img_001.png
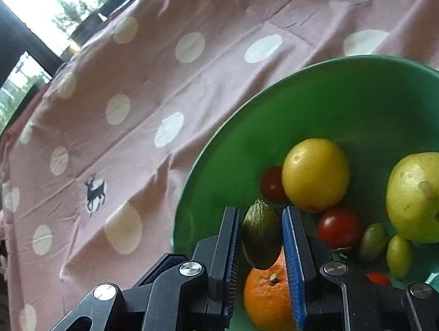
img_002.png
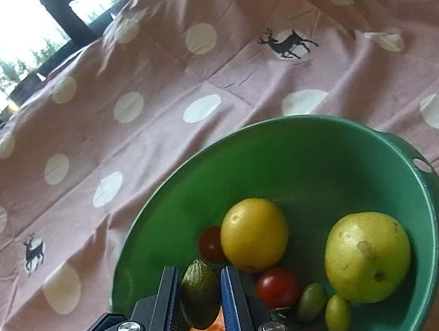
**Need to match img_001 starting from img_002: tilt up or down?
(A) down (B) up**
A

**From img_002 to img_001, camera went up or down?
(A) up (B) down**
B

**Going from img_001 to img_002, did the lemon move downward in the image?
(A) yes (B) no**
A

